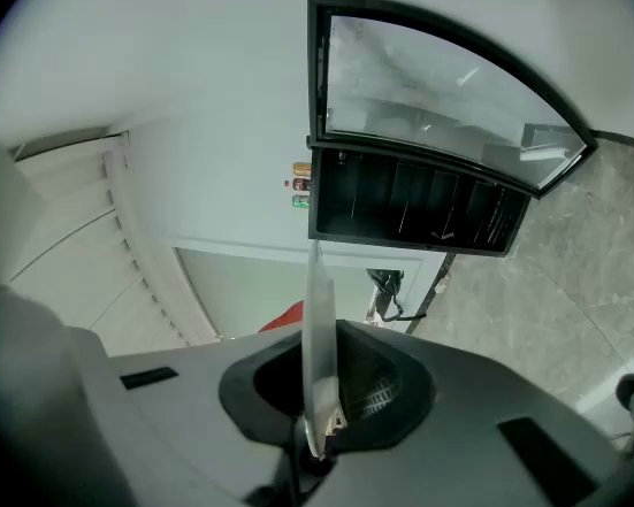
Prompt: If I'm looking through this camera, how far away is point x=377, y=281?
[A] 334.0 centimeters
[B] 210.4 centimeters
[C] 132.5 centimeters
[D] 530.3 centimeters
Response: C

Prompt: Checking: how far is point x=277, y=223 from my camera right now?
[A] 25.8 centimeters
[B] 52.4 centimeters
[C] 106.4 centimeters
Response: C

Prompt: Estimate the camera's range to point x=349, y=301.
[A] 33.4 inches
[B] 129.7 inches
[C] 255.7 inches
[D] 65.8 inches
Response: D

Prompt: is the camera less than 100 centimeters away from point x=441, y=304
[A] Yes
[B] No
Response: B

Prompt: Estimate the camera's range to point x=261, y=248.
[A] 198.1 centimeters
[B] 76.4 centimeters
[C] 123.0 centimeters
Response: C

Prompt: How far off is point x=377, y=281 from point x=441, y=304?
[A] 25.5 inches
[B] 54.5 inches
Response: A

